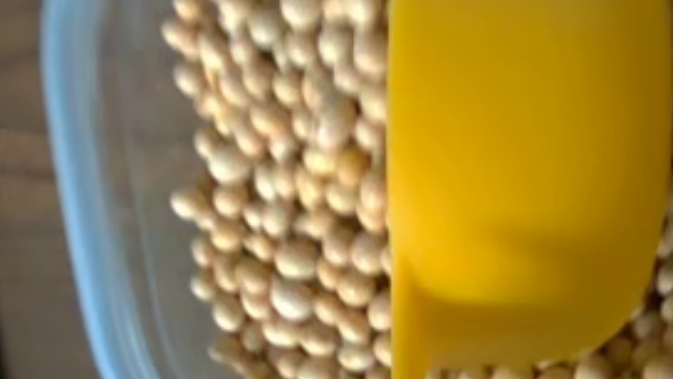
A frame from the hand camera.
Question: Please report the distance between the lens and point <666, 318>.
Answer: 11.5 centimetres

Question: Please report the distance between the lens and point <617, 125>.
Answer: 8.9 centimetres

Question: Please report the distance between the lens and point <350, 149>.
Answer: 13.4 centimetres

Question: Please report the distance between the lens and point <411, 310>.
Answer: 8.9 centimetres

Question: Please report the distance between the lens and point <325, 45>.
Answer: 13.4 centimetres

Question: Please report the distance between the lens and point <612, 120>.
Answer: 8.9 centimetres

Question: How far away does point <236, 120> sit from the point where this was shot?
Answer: 14.6 centimetres

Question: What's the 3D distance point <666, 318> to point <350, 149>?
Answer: 5.6 centimetres

